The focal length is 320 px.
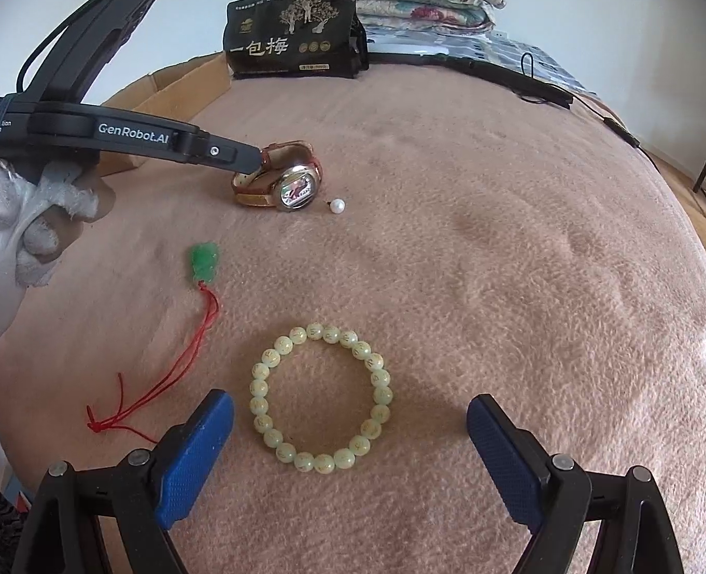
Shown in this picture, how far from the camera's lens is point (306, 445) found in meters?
0.111

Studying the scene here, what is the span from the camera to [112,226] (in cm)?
20.6

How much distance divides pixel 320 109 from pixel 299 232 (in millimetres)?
195

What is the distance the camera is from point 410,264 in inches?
6.42

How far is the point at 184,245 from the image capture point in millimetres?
182

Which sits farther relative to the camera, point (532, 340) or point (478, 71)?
point (478, 71)

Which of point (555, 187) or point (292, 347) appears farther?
point (555, 187)

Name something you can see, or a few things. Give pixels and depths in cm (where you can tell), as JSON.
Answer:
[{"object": "small pearl", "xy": [338, 207], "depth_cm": 18.7}, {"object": "pale green bead bracelet", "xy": [381, 395]}, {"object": "watch", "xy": [293, 185], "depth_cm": 18.6}, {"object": "green jade pendant", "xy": [203, 260], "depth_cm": 16.8}]

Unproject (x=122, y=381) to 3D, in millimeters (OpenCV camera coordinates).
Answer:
(-118, 47, 127)

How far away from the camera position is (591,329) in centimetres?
13.3

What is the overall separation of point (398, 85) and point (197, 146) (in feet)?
1.036

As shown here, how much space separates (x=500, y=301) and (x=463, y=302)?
0.020 meters

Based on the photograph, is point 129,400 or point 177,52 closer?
point 129,400

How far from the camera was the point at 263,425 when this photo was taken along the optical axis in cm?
11.3

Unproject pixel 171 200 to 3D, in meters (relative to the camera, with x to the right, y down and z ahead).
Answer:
(-0.141, -0.069, 0.214)

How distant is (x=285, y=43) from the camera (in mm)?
372

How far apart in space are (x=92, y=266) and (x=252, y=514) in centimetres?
20.7

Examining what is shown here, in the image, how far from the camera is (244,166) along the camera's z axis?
0.603ft
